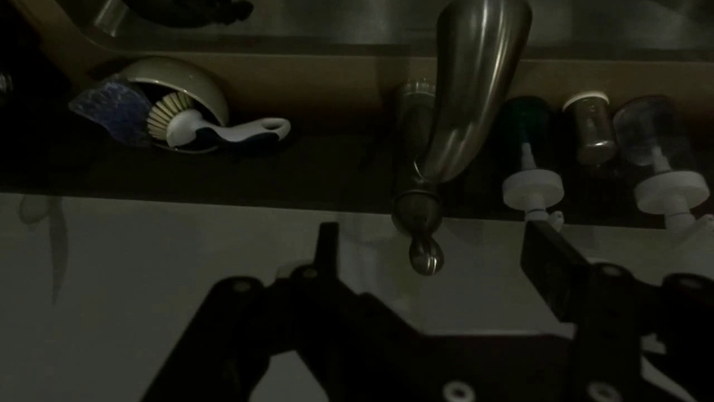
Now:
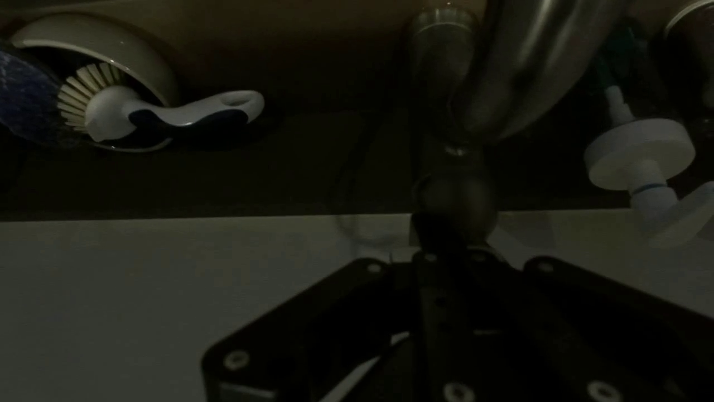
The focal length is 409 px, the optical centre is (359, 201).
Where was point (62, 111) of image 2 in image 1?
[149, 124]
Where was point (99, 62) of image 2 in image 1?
[177, 92]
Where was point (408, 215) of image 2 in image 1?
[389, 216]
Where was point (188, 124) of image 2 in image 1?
[238, 140]
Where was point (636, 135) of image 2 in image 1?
[529, 179]
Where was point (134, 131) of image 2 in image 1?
[193, 140]
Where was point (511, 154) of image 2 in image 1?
[461, 179]
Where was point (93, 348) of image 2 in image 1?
[154, 294]
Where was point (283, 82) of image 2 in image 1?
[304, 113]
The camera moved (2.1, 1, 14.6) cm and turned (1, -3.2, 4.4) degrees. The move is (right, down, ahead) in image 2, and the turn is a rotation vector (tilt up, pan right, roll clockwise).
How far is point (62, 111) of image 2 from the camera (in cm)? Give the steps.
Same point in image 1: (149, 124)
Lens distortion: small
With the camera's turn undone = (149, 124) rotated by (-1, 3.2, -4.4) degrees = (173, 148)
Shift in x = 173 − 62 = 111 px
Pixels from centre = 173 − 359 = -186 px
Depth = (focal length × move right − pixels from centre × move ahead) ÷ shift = (409 × 2.1 − (-186) × 14.6) ÷ 111 = (858.9 − (-2715.6)) ÷ 111 = 3574.5 ÷ 111 = 32.2 cm
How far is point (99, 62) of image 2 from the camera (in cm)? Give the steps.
Same point in image 1: (177, 92)
Lens distortion: small
With the camera's turn undone = (177, 92) rotated by (-1, 3.2, -4.4) degrees = (197, 115)
Shift in x = 197 − 99 = 98 px
Pixels from centre = 197 − 359 = -162 px
Depth = (focal length × move right − pixels from centre × move ahead) ÷ shift = (409 × 2.1 − (-162) × 14.6) ÷ 98 = (858.9 − (-2365.2)) ÷ 98 = 3224.1 ÷ 98 = 32.9 cm
